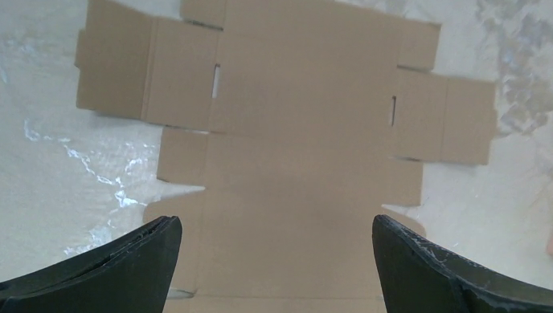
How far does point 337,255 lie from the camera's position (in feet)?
1.06

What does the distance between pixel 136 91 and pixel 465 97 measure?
330 millimetres

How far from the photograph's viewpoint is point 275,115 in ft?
1.05

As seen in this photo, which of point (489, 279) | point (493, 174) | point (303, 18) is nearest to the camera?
point (489, 279)

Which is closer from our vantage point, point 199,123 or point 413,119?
point 199,123

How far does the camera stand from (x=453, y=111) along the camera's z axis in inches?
14.24

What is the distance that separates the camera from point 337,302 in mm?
321

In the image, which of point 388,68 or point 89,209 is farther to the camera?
point 388,68

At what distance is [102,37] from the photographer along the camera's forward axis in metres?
0.27

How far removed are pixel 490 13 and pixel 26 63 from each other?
462 mm

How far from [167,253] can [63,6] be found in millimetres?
257

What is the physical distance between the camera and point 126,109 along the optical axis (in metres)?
0.28

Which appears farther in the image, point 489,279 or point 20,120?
point 20,120

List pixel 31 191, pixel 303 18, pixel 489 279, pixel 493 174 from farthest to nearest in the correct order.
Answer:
pixel 493 174
pixel 303 18
pixel 31 191
pixel 489 279

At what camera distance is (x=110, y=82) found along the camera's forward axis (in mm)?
275

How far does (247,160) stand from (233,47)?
103mm

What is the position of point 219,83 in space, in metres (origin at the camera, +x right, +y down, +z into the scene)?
(-0.051, -0.064, 0.311)

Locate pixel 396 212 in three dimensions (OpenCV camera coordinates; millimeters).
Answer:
(121, 56, 341)

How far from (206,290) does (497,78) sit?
38.1cm

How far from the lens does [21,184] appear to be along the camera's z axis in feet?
0.90

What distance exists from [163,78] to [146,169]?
7.9cm

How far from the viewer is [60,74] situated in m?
0.28

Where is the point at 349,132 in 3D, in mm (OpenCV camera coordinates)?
(71, -23, 335)
